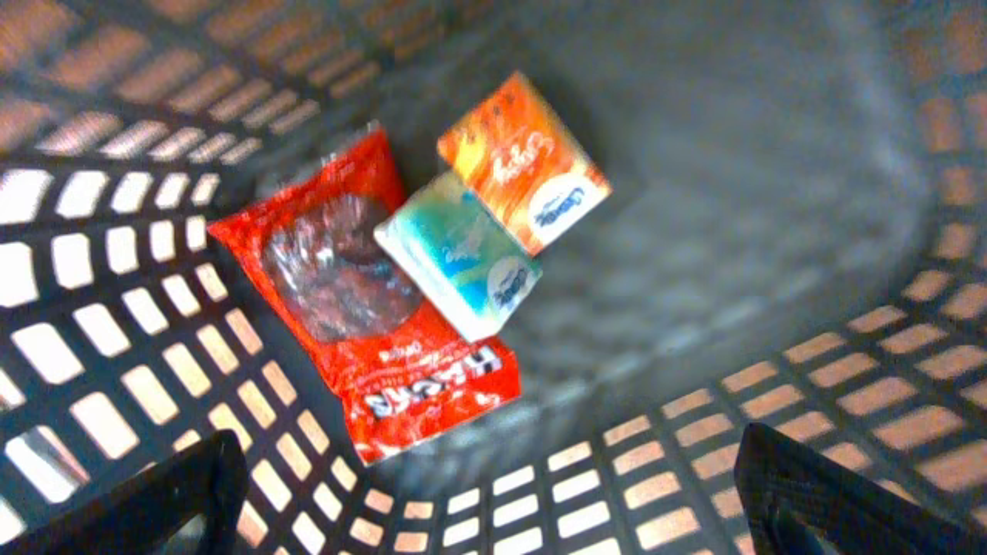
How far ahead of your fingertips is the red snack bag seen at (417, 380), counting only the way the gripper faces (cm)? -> 14.6
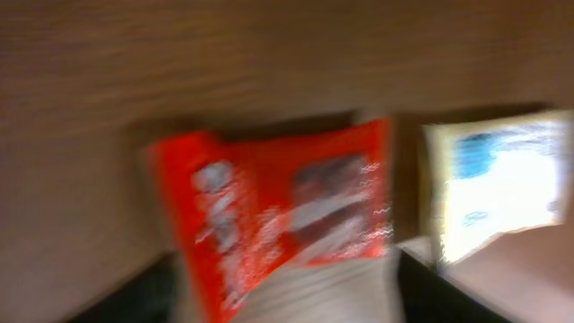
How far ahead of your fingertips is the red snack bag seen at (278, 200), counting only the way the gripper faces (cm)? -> 7.9
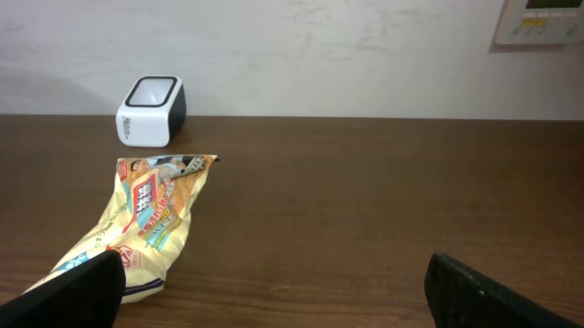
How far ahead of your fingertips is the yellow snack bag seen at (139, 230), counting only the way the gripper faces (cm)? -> 17.7
